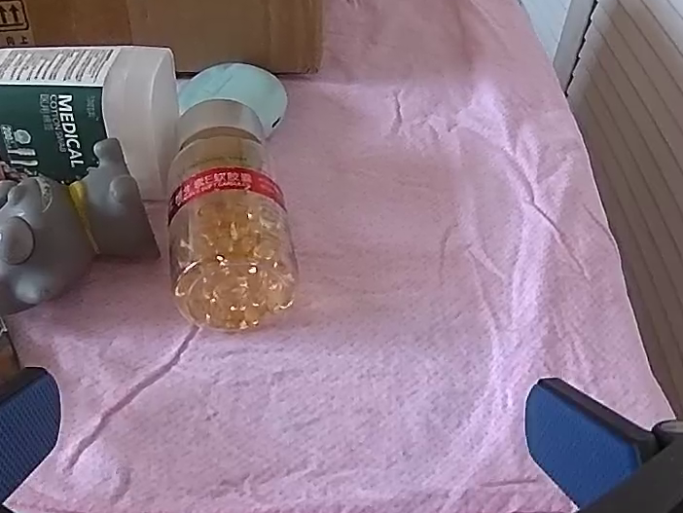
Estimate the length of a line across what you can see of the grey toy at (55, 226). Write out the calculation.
Real size ≈ 4.4 cm
Endpoints: (35, 176), (77, 281)
Size in the image = √((77 − 35)² + (281 − 176)²) = 113 px
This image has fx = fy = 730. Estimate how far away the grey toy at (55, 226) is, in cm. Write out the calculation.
Distance = focal length × real size ÷ size in the image = 730 × 4.4 ÷ 113 = 28.4 cm
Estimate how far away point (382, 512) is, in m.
0.22
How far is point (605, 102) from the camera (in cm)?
70.0
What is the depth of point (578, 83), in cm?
77.1
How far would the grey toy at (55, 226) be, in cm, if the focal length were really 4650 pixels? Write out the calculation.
Distance = focal length × real size ÷ size in the image = 4650 × 4.4 ÷ 113 = 181.1 cm
